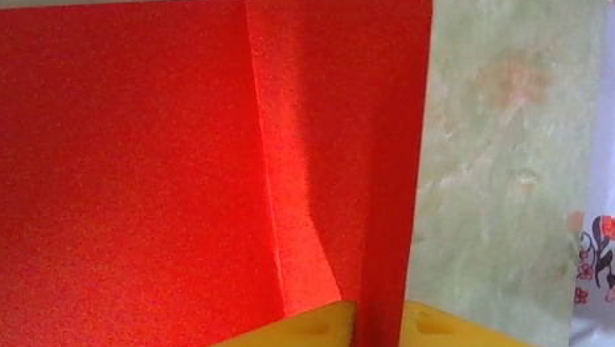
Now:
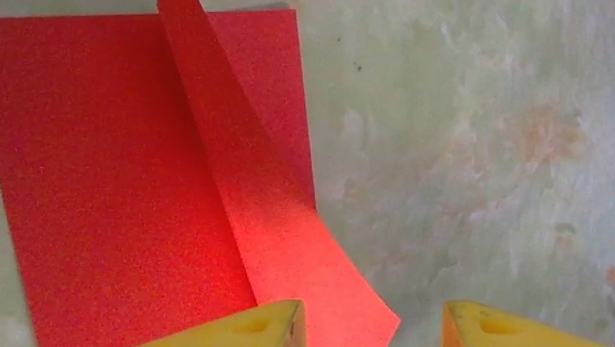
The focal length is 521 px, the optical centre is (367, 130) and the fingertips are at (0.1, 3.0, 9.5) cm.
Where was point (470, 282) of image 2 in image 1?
[439, 256]
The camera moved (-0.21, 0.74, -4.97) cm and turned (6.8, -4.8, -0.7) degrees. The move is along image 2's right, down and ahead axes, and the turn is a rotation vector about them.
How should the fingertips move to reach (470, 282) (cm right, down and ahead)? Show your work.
In image 1: (439, 256)
Lens distortion: small
Corrected for the turn = (439, 256) rotated by (-6.8, 4.8, 0.7) degrees = (486, 328)
Shift in y = 328 − 282 = 46 px
Pixels from centre = 328 − 130 = 198 px
Depth = (focal length × move down − pixels from centre × move ahead) / shift = (521 × 0.74 − 198 × (-4.97)) / 46 = (385.54 − (-984.06)) / 46 = 1369.6 / 46 = 29.8 cm
Right of the camera = (x − centre x) × depth / focal length = (470 − 367) × 29.8 / 521 = 5.9 cm
Down from the camera = (y − centre y) × depth / focal length = (282 − 130) × 29.8 / 521 = 8.7 cm
From the fingertips = (right, down, depth) − fingertips = (5.9, 8.7, 29.8) − (0.1, 3.0, 9.5) = (5.8, 5.7, 20.3) cm
Between the fingers? no
